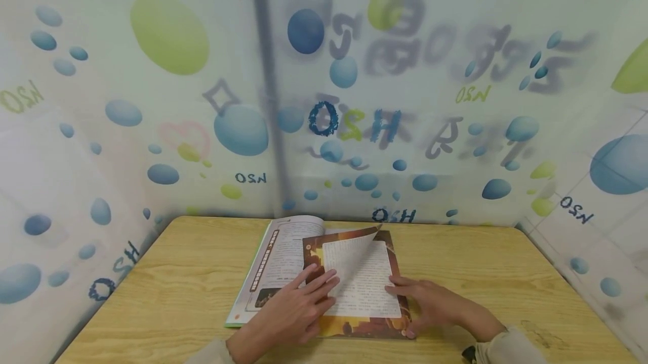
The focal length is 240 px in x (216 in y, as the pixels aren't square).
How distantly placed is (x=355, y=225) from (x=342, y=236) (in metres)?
0.203

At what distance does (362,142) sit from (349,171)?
92mm

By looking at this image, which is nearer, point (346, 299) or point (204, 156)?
point (346, 299)

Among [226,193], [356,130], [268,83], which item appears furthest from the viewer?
[226,193]

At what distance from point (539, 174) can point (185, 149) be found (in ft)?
2.713

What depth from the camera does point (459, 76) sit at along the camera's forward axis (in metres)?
0.447

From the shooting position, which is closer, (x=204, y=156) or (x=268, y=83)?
(x=268, y=83)

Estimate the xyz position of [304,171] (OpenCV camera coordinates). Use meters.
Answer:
(-0.062, -0.029, 0.609)

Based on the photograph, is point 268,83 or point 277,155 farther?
point 277,155

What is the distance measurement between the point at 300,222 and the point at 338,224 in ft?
0.399

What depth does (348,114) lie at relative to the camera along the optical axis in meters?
0.512

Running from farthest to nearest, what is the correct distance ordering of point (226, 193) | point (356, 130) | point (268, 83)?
point (226, 193)
point (356, 130)
point (268, 83)

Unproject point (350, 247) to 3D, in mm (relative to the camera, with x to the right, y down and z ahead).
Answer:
(45, 157, 515)

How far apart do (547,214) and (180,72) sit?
0.913 metres

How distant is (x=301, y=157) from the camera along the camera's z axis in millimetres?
582

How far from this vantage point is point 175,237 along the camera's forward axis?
24.59 inches

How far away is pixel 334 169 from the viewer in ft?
1.953

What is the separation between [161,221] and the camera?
2.186 feet

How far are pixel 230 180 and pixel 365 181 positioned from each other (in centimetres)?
34.6

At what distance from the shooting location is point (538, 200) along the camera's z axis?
629 millimetres

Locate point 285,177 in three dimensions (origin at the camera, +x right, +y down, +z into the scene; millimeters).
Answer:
(-112, -12, 616)

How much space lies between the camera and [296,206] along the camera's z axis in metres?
0.681

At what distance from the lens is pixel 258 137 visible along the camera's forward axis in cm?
53.4
